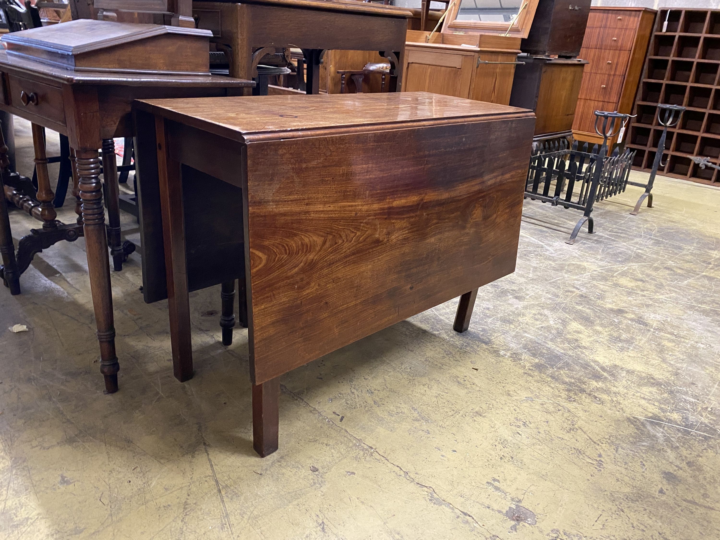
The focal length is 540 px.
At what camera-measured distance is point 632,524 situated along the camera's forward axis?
123 cm

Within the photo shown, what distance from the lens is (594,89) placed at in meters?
5.16

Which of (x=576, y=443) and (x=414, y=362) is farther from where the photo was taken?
(x=414, y=362)

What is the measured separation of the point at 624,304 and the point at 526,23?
91.8 inches

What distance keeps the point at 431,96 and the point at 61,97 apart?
3.95 ft

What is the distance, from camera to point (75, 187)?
226 cm

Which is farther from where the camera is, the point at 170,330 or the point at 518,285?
the point at 518,285

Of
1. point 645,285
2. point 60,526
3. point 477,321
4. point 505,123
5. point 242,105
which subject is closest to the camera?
point 60,526

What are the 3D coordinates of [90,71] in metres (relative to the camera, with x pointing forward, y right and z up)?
(1.32, -0.65, 0.48)

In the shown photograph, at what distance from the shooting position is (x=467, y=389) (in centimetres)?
169

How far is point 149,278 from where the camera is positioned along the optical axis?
1604mm

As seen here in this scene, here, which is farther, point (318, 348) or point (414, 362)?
point (414, 362)

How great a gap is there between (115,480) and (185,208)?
72 centimetres

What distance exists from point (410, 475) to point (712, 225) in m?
3.26

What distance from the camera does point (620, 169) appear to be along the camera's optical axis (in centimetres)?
363

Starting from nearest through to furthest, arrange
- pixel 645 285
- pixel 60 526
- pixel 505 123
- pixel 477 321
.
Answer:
pixel 60 526 → pixel 505 123 → pixel 477 321 → pixel 645 285

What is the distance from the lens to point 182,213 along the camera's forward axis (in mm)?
1405

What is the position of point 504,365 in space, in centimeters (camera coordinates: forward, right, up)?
(184, 49, -32)

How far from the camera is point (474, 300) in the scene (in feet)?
6.68

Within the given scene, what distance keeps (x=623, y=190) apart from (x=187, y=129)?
3.35 m

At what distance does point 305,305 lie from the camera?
1.26 metres

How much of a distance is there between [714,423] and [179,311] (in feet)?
5.22

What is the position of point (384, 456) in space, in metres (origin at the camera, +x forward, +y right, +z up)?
(1.38, 0.06, -0.47)
